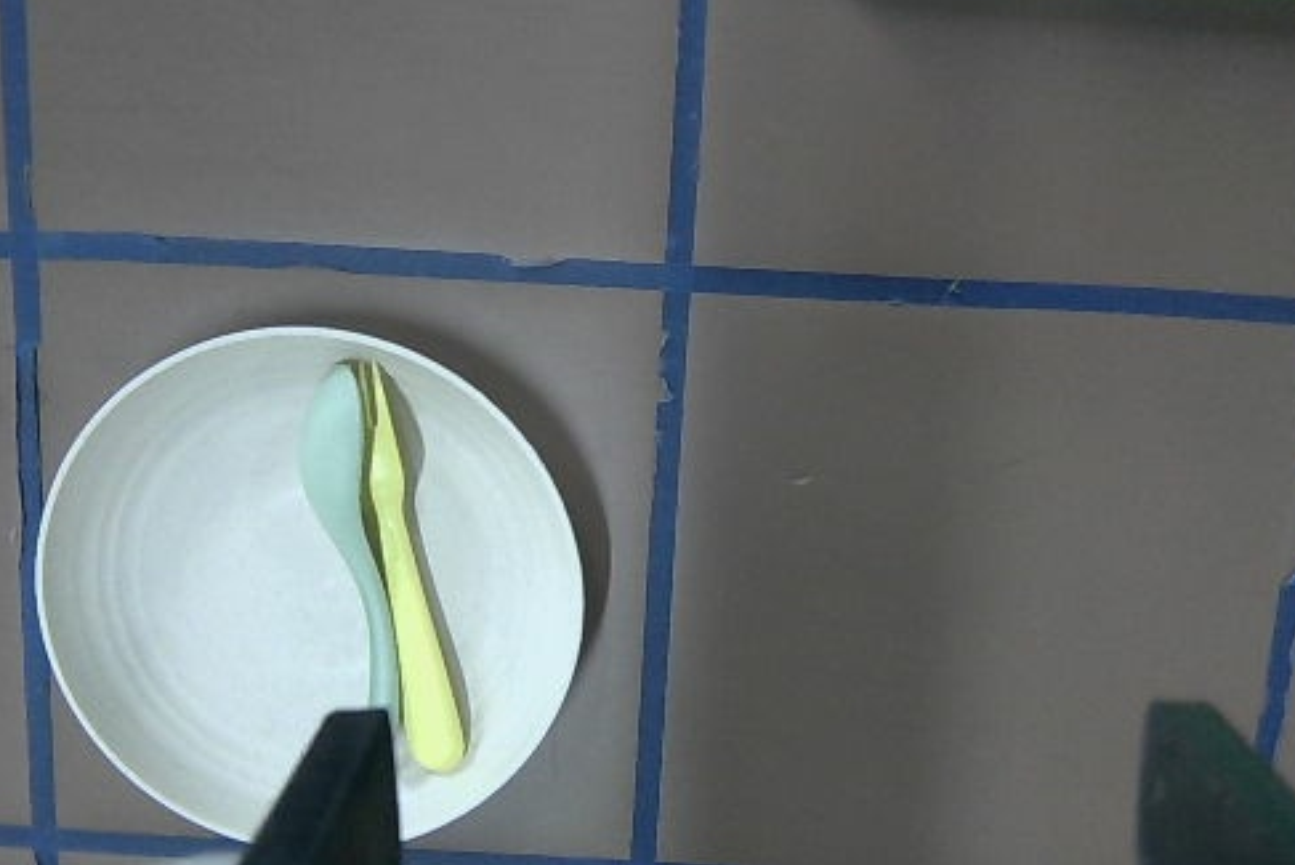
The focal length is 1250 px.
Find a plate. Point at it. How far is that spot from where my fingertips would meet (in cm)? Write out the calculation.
Where the fingertips would meet: at (765, 740), depth ≈ 15.9 cm
Plate: at (176, 600), depth ≈ 48.0 cm
Forward = object depth - fingertip depth = 48.0 - 15.9 = 32.1 cm
Right of the fingertips ≈ -20.4 cm
Down from the fingertips ≈ 2.4 cm
Distance = √(forward² + right² + down²) = √(32.1² + (-20.4)² + 2.4²) = 38.1 cm
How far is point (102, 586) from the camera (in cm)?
46.7
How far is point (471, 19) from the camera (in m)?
0.44
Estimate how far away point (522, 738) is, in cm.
46.9
